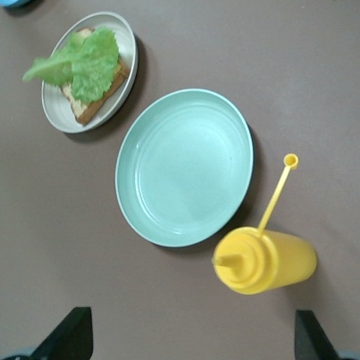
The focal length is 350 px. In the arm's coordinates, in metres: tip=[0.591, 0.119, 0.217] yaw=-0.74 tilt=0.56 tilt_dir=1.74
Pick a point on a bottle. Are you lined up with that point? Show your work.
Bottle: pixel (266, 259)
Spot straight below the gripper: (301, 287)
Offset right in the image ≈ 0.010 m (measured parallel to the ground, though from here the point appears left of the landing spot)
Offset up in the image ≈ 0.027 m
Image right, in the arm's axes = (cos(yaw), sin(yaw)) = (cos(-0.74), sin(-0.74)) = (0.738, -0.674)
Image up, in the arm's axes = (-sin(yaw), cos(yaw)) = (0.674, 0.738)
Move = offset right × image right + offset up × image up = 0.010 × (0.738, -0.674) + 0.027 × (0.674, 0.738) = (0.026, 0.013) m
Target = tip + move = (0.591, 0.119) + (0.026, 0.013) = (0.617, 0.132) m
Length of the move = √(0.026² + 0.013²) = 0.029 m
Lined up (within 0.02 m)? 0.029 ≥ 0.02, so no
